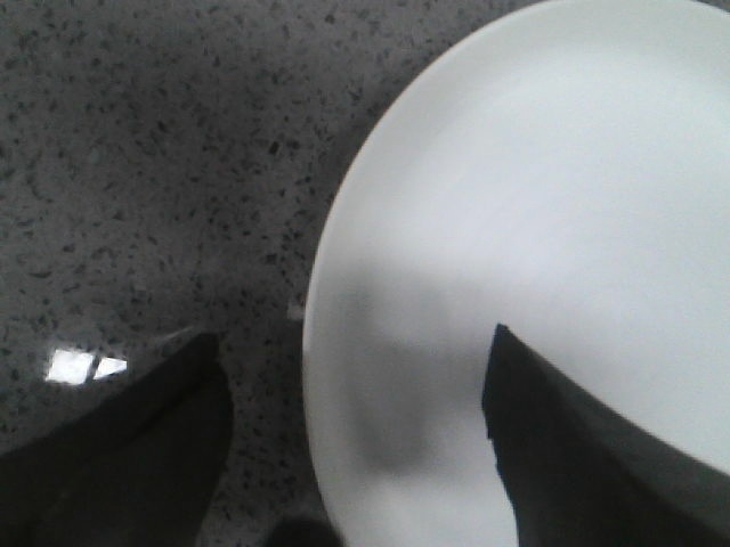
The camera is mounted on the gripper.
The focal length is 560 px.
The scene depth at the point at column 405, row 403 is 14.9 centimetres.
The scene depth at the point at column 606, row 215 is 16.4 centimetres.
The point at column 79, row 286 is at a depth of 13.4 centimetres.
In this image, the depth of the point at column 277, row 450 is roughly 14.2 centimetres.
The estimated distance from the point at column 405, row 403 to the point at column 79, row 286 is 8.7 centimetres.
The estimated distance from the point at column 572, row 187 to the point at column 277, row 450 is 10.9 centimetres.
The point at column 605, row 29 has a depth from the camera of 15.0 centimetres.
